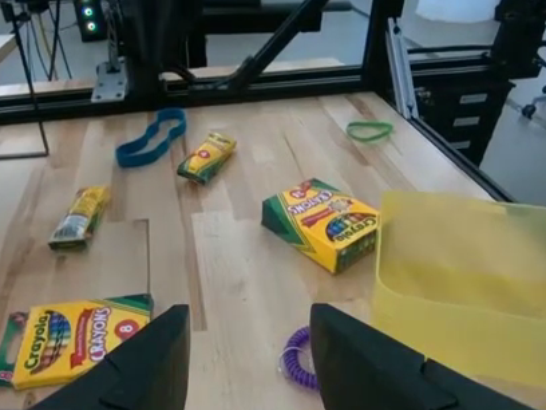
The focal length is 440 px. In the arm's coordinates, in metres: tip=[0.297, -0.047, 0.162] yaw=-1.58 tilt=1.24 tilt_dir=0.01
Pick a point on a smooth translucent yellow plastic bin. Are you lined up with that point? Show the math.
Smooth translucent yellow plastic bin: pixel (506, 291)
Spot straight below the gripper: below the image
Gap right in the image ≈ 0.223 m
Gap up in the image ≈ 0.179 m
Image right, in the arm's axes = (cos(yaw), sin(yaw)) = (cos(-1.58), sin(-1.58)) = (-0.009, -1.000)
Image up, in the arm's axes = (-sin(yaw), cos(yaw)) = (1.000, -0.009)
Move = gap right × image right + gap up × image up = 0.223 × (-0.009, -1.000) + 0.179 × (1.000, -0.009) = (0.177, -0.225) m
Target = tip + move = (0.297, -0.047) + (0.177, -0.225) = (0.474, -0.272) m
Length of the move = √(0.177² + (-0.225)²) = 0.286 m
Lined up (within 0.02 m)? 0.286 ≥ 0.02, so no
